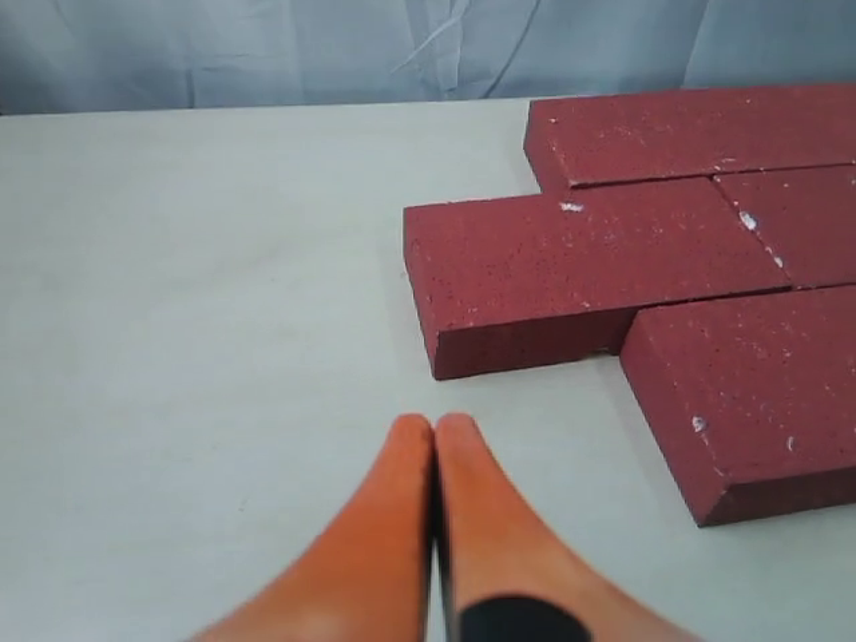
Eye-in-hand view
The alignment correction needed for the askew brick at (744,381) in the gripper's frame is 0.177 meters right and 0.107 meters down.
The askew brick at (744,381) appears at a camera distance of 0.373 meters.
